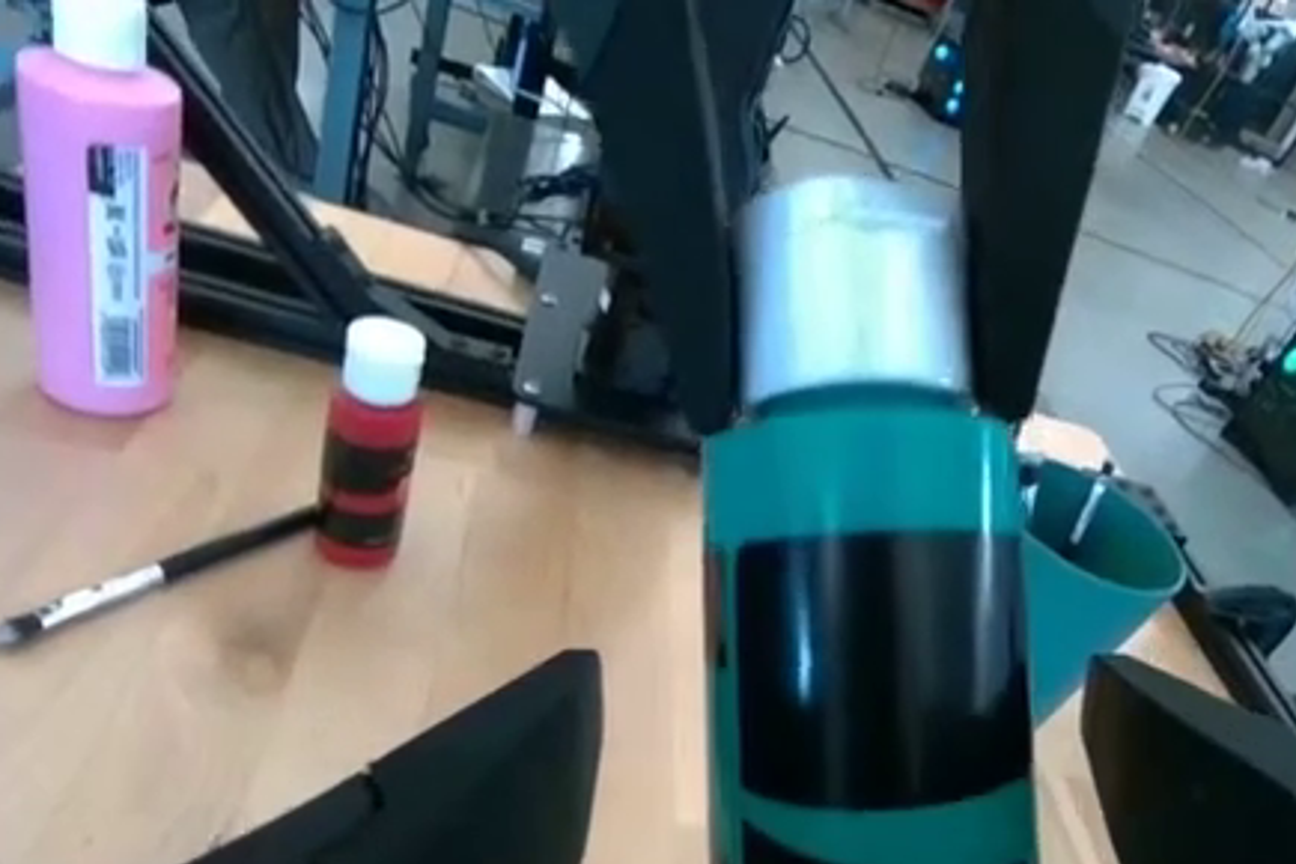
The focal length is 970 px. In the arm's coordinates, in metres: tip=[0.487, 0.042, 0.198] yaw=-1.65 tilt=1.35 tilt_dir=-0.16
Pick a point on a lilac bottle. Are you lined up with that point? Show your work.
Lilac bottle: at (96, 99)
Going straight down, the gripper lands at: (858, 692)
Gap right in the picture: about -0.234 m
Gap up in the picture: about 0.281 m
Picture right, in the arm's axes = (cos(yaw), sin(yaw)) = (cos(-1.65), sin(-1.65)) = (-0.079, -0.997)
Picture up, in the arm's axes = (-sin(yaw), cos(yaw)) = (0.997, -0.079)
Move = gap right * picture right + gap up * picture up = -0.234 * (-0.079, -0.997) + 0.281 * (0.997, -0.079) = (0.299, 0.211) m
Target = tip + move = (0.487, 0.042) + (0.299, 0.211) = (0.786, 0.253) m
Distance to move = sqrt(0.299^2 + 0.211^2) = 0.366 m
Lined up (within 0.02 m)? 0.366 >= 0.02, so no
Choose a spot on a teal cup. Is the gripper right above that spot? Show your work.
Teal cup: at (1097, 606)
Going straight down, the gripper lands at: (858, 692)
Gap right in the picture: about 0.154 m
Gap up in the picture: about 0.198 m
Picture right, in the arm's axes = (cos(yaw), sin(yaw)) = (cos(-1.65), sin(-1.65)) = (-0.079, -0.997)
Picture up, in the arm's axes = (-sin(yaw), cos(yaw)) = (0.997, -0.079)
Move = gap right * picture right + gap up * picture up = 0.154 * (-0.079, -0.997) + 0.198 * (0.997, -0.079) = (0.185, -0.169) m
Target = tip + move = (0.487, 0.042) + (0.185, -0.169) = (0.672, -0.127) m
Distance to move = sqrt(0.185^2 + (-0.169)^2) = 0.251 m
Lined up (within 0.02 m)? 0.251 >= 0.02, so no
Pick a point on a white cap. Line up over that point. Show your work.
White cap: at (382, 341)
Going straight down, the gripper lands at: (858, 692)
Gap right in the picture: about -0.119 m
Gap up in the picture: about 0.244 m
Picture right, in the arm's axes = (cos(yaw), sin(yaw)) = (cos(-1.65), sin(-1.65)) = (-0.079, -0.997)
Picture up, in the arm's axes = (-sin(yaw), cos(yaw)) = (0.997, -0.079)
Move = gap right * picture right + gap up * picture up = -0.119 * (-0.079, -0.997) + 0.244 * (0.997, -0.079) = (0.253, 0.099) m
Target = tip + move = (0.487, 0.042) + (0.253, 0.099) = (0.740, 0.141) m
Distance to move = sqrt(0.253^2 + 0.099^2) = 0.272 m
Lined up already (within 0.02 m)? 0.272 >= 0.02, so no
